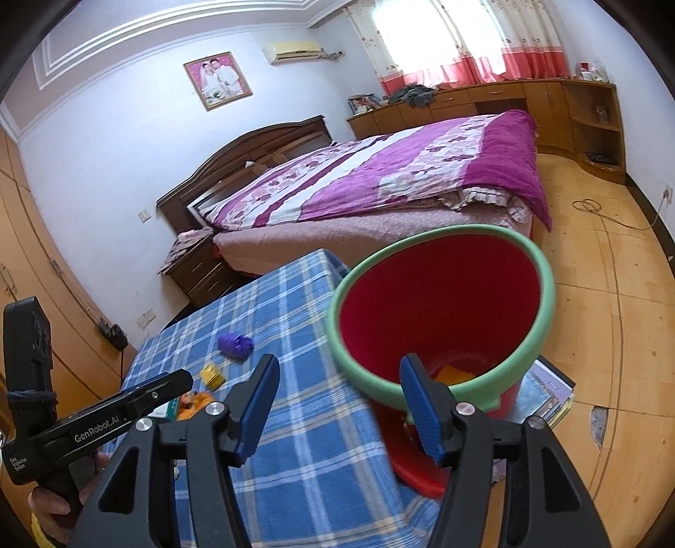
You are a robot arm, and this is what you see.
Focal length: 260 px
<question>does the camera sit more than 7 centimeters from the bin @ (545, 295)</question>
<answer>Yes.</answer>
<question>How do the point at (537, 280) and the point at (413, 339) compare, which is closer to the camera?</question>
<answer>The point at (537, 280).</answer>
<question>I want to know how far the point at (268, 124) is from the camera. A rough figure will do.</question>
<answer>222 centimeters.</answer>
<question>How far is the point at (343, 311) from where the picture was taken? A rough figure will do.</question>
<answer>31 centimeters.</answer>
